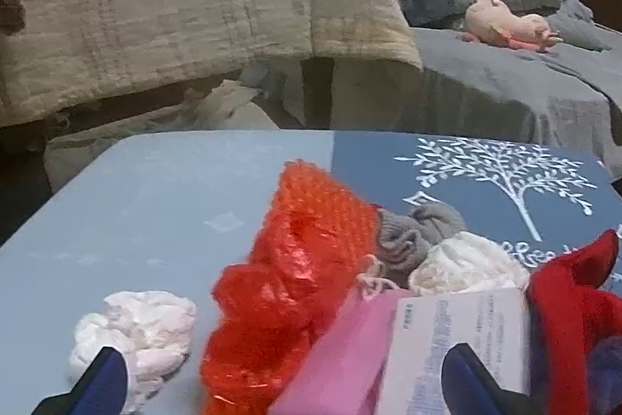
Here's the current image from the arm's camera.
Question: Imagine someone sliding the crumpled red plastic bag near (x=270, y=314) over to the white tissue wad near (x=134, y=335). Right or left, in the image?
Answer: Left

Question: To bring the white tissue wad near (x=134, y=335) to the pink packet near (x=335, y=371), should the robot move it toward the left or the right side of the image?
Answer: Right

